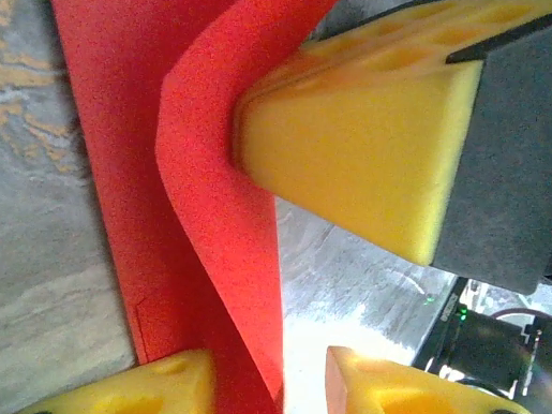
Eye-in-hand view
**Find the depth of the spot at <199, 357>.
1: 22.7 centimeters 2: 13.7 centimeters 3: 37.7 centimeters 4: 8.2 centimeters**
4

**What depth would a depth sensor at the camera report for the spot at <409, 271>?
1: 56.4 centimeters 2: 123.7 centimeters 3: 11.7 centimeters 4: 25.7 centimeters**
4

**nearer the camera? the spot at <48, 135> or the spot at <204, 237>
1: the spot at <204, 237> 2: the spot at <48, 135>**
2

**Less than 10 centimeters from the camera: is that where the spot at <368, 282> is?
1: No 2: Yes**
1

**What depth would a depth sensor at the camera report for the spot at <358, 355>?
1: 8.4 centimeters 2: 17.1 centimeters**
1

